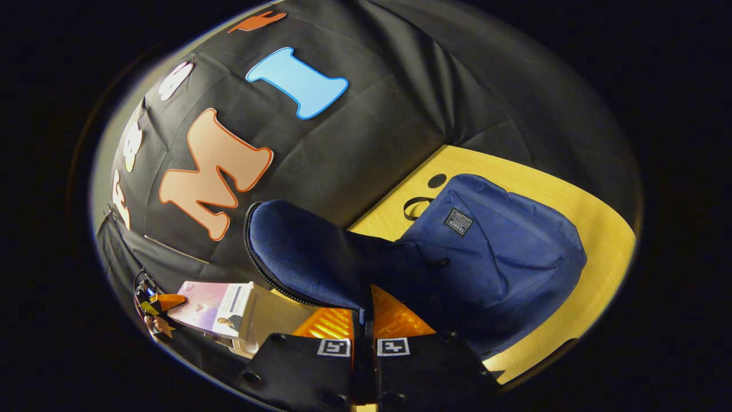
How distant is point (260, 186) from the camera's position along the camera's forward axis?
0.468m

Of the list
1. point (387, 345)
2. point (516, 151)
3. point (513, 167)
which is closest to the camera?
point (387, 345)

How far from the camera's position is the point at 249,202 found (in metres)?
0.476

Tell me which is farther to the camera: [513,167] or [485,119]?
[485,119]

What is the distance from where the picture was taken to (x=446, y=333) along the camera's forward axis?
0.219ft

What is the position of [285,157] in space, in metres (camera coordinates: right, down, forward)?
(-0.222, -0.170, 0.455)

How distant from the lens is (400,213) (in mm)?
502

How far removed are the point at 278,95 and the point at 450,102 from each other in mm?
562

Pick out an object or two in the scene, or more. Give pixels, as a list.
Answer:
- desk [595,269]
- navy schoolbag [503,257]
- bookshelf [251,337]

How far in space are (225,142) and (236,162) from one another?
0.082 m

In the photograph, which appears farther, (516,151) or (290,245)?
(516,151)

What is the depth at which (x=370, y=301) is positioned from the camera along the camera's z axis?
0.358 feet

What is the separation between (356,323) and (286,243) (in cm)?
6.7

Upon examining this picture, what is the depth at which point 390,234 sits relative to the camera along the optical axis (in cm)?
47.2

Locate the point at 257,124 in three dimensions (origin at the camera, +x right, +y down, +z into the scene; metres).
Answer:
(-0.300, -0.271, 0.388)

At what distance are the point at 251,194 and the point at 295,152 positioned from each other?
19.3 cm

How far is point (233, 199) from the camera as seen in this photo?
0.450m

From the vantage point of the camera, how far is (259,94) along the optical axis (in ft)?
1.145
